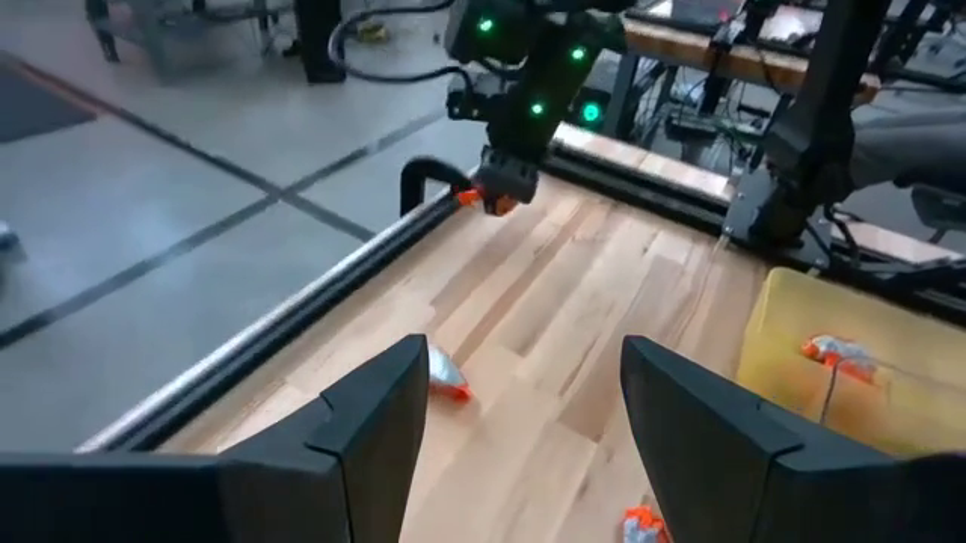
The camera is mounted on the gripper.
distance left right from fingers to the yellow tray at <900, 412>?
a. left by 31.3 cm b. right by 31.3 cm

b.

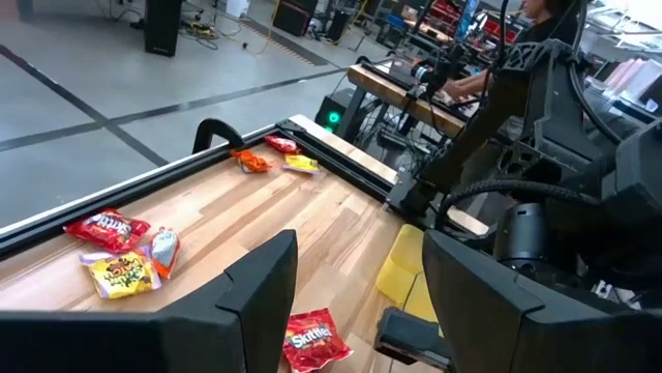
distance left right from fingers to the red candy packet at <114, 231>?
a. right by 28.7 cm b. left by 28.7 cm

b.

